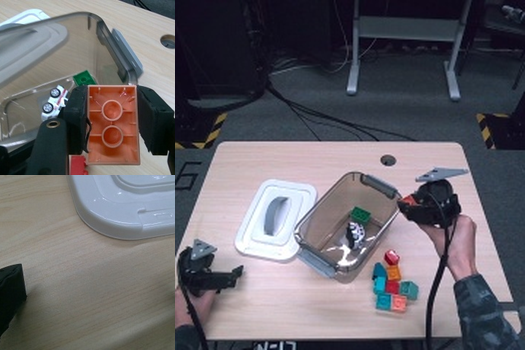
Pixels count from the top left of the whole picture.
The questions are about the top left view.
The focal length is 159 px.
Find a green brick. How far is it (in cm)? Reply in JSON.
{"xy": [84, 77], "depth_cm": 30.0}
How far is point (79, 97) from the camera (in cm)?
8.4
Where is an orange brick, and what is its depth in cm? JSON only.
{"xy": [112, 124], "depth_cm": 9.3}
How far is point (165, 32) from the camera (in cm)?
40.0
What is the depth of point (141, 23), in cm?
41.9
